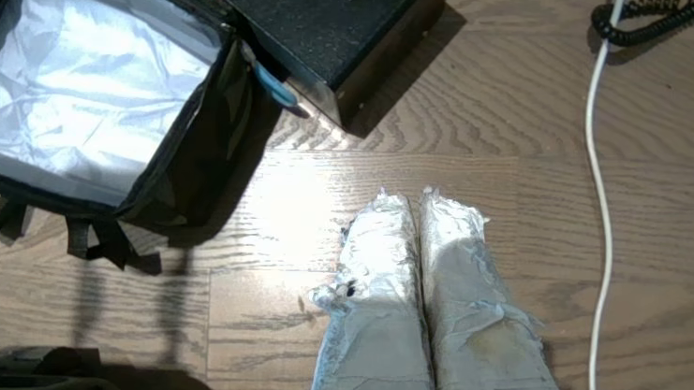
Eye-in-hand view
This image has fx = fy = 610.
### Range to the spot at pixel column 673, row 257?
0.639 m

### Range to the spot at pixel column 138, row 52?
0.679 m

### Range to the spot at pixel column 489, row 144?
0.661 m

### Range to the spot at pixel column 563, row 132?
0.658 m

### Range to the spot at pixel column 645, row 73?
0.661 m

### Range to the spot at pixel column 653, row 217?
0.643 m

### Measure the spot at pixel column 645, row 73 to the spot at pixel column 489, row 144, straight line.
0.187 m

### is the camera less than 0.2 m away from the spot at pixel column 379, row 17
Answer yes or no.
no

